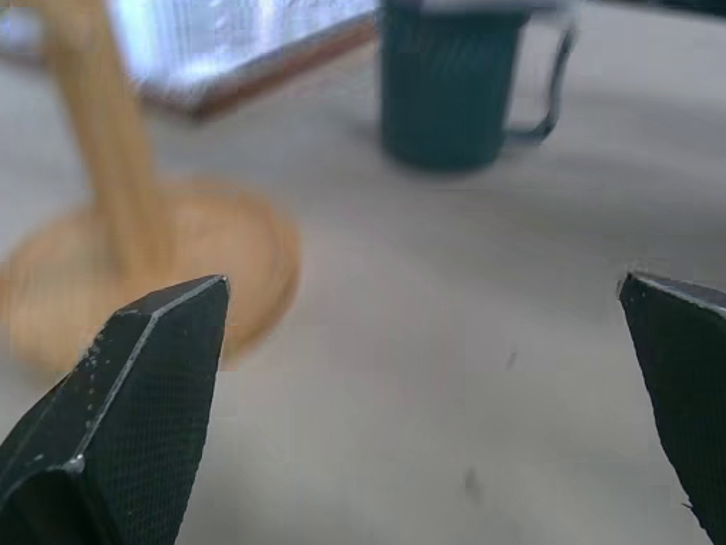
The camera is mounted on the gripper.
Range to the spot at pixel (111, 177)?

approximately 7.8 in

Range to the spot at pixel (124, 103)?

approximately 7.5 in

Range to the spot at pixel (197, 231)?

approximately 10.0 in

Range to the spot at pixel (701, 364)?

approximately 3.0 in

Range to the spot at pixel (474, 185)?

approximately 12.3 in

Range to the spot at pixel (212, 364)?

approximately 3.7 in

